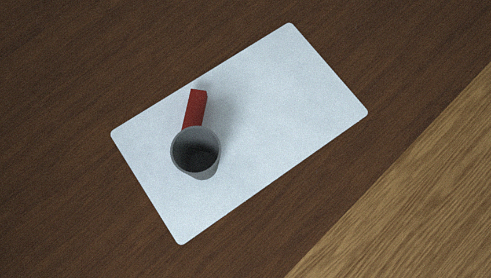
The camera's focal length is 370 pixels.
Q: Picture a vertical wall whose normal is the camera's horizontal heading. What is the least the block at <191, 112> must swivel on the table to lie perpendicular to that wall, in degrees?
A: Approximately 9 deg
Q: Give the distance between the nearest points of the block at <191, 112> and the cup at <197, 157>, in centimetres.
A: Approximately 1.6 centimeters
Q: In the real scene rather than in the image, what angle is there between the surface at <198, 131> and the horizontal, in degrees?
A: Approximately 83 deg
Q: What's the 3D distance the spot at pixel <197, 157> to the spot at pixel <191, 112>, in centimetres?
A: Approximately 6.8 centimeters
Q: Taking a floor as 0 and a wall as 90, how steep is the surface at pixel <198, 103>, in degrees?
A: Approximately 0 deg
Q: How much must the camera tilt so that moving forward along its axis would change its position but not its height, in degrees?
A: Approximately 72 deg
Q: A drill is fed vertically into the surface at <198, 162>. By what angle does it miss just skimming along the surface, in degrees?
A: Approximately 90 deg
